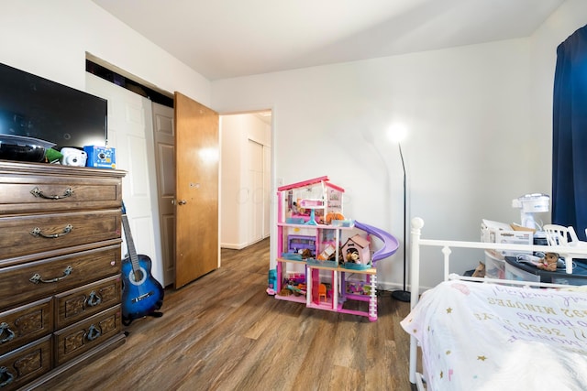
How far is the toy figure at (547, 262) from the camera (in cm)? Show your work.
Endpoints: (536, 265), (557, 265)
True size ≈ 12.0 cm
Size in the image = 557 − 536 = 21 px
Focal length ≈ 240 px
Distance from the camera = focal length × true size ÷ size in the image = 240 × 12.0 ÷ 21 = 137.1 cm
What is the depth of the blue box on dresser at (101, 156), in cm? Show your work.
Endpoints: (83, 149), (115, 149)
True size ≈ 20.8 cm
Size in the image = 115 − 83 = 32 px
Distance from the camera = focal length × true size ÷ size in the image = 240 × 20.8 ÷ 32 = 156.0 cm
